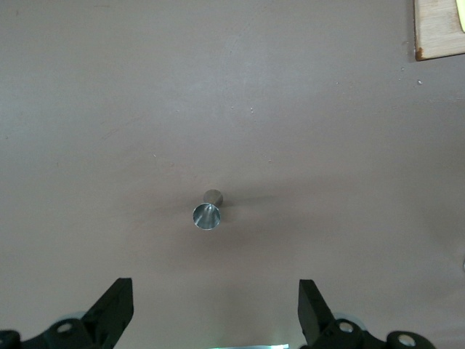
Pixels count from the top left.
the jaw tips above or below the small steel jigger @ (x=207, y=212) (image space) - Below.
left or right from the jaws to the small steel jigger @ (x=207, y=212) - Left.
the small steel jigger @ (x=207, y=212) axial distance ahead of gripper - 33.2 centimeters.
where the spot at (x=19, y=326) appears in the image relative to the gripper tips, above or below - Below.
